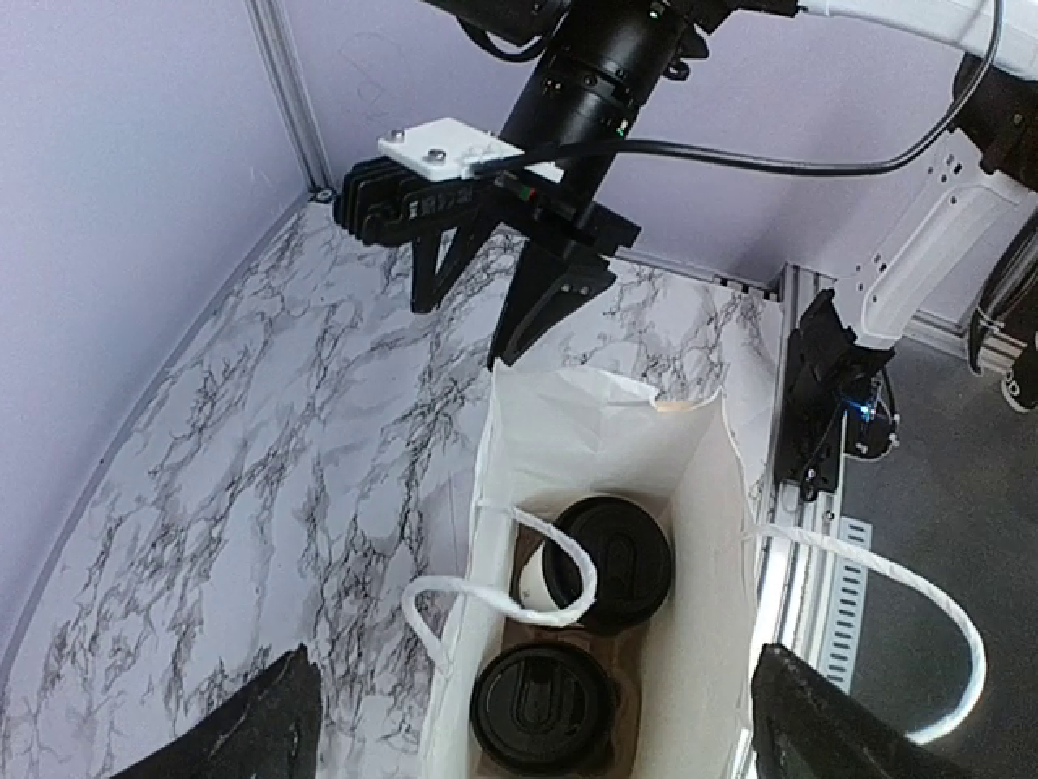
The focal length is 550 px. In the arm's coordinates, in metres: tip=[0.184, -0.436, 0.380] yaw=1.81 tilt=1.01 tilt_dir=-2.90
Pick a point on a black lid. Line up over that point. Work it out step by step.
Black lid: pixel (542, 713)
Spot straight below the gripper: (541, 707)
Gap right in the picture ≈ 0.000 m
Gap up in the picture ≈ -0.003 m
Picture right, in the arm's axes = (cos(yaw), sin(yaw)) = (cos(1.81), sin(1.81)) = (-0.237, 0.972)
Picture up, in the arm's axes = (-sin(yaw), cos(yaw)) = (-0.972, -0.237)
Move = gap right × picture right + gap up × picture up = 0.000 × (-0.237, 0.972) + (-0.003) × (-0.972, -0.237) = (0.003, 0.001) m
New position = tip + move = (0.184, -0.436) + (0.003, 0.001) = (0.187, -0.435) m
Distance to move = √(0.003² + 0.001²) = 0.003 m
Lined up before the move (within 0.02 m)? 0.003 < 0.02, so yes
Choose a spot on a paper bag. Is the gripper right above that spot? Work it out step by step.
Paper bag: pixel (571, 434)
Spot straight below the gripper: (541, 707)
Gap right in the picture ≈ 0.019 m
Gap up in the picture ≈ 0.140 m
Picture right, in the arm's axes = (cos(yaw), sin(yaw)) = (cos(1.81), sin(1.81)) = (-0.237, 0.972)
Picture up, in the arm's axes = (-sin(yaw), cos(yaw)) = (-0.972, -0.237)
Move = gap right × picture right + gap up × picture up = 0.019 × (-0.237, 0.972) + 0.140 × (-0.972, -0.237) = (-0.141, -0.015) m
New position = tip + move = (0.184, -0.436) + (-0.141, -0.015) = (0.043, -0.451) m
Distance to move = √((-0.141)² + (-0.015)²) = 0.142 m
Lined up (within 0.02 m)? 0.142 ≥ 0.02, so no
